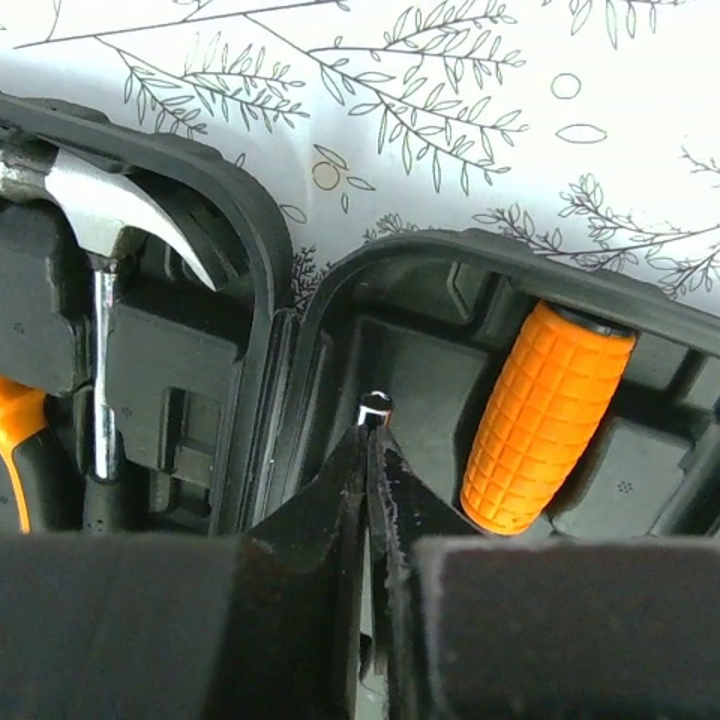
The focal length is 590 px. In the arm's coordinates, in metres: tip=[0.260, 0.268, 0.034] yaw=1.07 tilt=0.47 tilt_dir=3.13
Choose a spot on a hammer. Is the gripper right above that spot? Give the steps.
Hammer: pixel (113, 210)
Where the gripper would land: (381, 410)
Offset right in the image: about -0.067 m
Offset up in the image: about 0.053 m
Image right, in the arm's axes = (cos(yaw), sin(yaw)) = (cos(1.07), sin(1.07)) = (0.480, 0.877)
Image up, in the arm's axes = (-sin(yaw), cos(yaw)) = (-0.877, 0.480)
Move = offset right * image right + offset up * image up = -0.067 * (0.480, 0.877) + 0.053 * (-0.877, 0.480) = (-0.079, -0.033) m
Goal = tip + move = (0.260, 0.268) + (-0.079, -0.033) = (0.181, 0.235) m
Length of the move = sqrt((-0.079)^2 + (-0.033)^2) = 0.086 m
Lined up (within 0.02 m)? 0.086 >= 0.02, so no
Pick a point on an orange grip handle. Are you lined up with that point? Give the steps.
Orange grip handle: pixel (546, 413)
Where the gripper would land: (381, 410)
Offset right in the image: about 0.042 m
Offset up in the image: about 0.013 m
Image right, in the arm's axes = (cos(yaw), sin(yaw)) = (cos(1.07), sin(1.07)) = (0.480, 0.877)
Image up, in the arm's axes = (-sin(yaw), cos(yaw)) = (-0.877, 0.480)
Move = offset right * image right + offset up * image up = 0.042 * (0.480, 0.877) + 0.013 * (-0.877, 0.480) = (0.009, 0.043) m
Goal = tip + move = (0.260, 0.268) + (0.009, 0.043) = (0.269, 0.311) m
Length of the move = sqrt(0.009^2 + 0.043^2) = 0.044 m
Lined up (within 0.02 m)? 0.044 >= 0.02, so no
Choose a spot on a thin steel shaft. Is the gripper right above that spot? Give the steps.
Thin steel shaft: pixel (374, 407)
Where the gripper would land: (381, 410)
Offset right in the image: about 0.002 m
Offset up in the image: about 0.008 m
Image right, in the arm's axes = (cos(yaw), sin(yaw)) = (cos(1.07), sin(1.07)) = (0.480, 0.877)
Image up, in the arm's axes = (-sin(yaw), cos(yaw)) = (-0.877, 0.480)
Move = offset right * image right + offset up * image up = 0.002 * (0.480, 0.877) + 0.008 * (-0.877, 0.480) = (-0.006, 0.006) m
Goal = tip + move = (0.260, 0.268) + (-0.006, 0.006) = (0.254, 0.274) m
Length of the move = sqrt((-0.006)^2 + 0.006^2) = 0.008 m
Lined up (within 0.02 m)? 0.008 < 0.02, so yes
